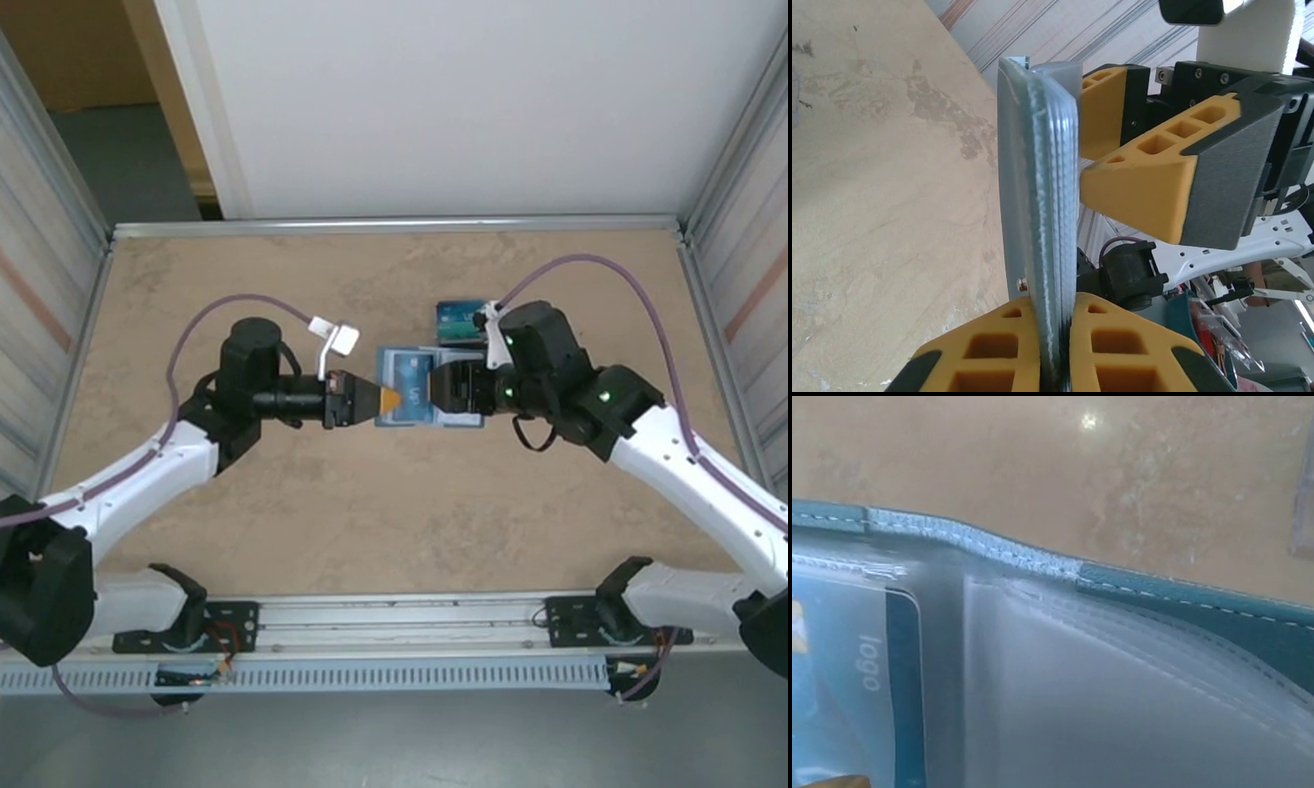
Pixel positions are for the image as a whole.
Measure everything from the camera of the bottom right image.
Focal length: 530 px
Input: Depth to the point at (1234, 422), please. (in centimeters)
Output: 35.0 cm
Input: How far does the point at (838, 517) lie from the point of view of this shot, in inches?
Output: 3.7 in
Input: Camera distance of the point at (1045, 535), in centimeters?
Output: 38.9 cm
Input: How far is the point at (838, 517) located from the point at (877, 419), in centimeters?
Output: 47.1 cm
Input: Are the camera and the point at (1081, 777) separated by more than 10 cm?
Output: no
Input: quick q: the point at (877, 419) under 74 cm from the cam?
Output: yes
